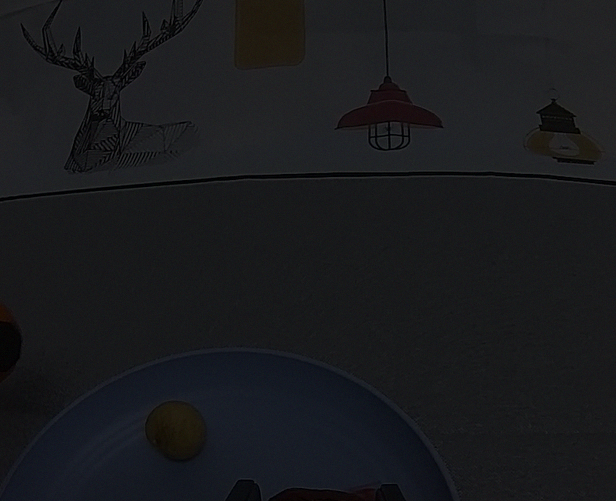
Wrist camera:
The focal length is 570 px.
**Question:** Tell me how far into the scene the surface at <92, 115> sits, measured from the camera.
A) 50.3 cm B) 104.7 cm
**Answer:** A

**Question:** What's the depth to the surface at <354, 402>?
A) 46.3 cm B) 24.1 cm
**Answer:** B

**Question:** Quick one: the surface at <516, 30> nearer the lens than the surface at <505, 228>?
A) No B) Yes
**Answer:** A

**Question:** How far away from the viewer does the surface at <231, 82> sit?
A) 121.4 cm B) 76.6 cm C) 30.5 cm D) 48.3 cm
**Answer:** D

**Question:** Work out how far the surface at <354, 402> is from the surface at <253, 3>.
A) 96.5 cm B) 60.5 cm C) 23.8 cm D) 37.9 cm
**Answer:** D

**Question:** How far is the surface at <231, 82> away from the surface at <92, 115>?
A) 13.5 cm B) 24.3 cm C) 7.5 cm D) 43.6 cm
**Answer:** A

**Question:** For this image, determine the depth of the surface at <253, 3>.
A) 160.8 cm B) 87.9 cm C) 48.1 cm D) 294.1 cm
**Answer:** C

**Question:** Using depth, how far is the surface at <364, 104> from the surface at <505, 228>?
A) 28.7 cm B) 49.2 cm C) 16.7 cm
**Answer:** C

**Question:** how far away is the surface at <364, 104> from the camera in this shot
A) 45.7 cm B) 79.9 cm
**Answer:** A

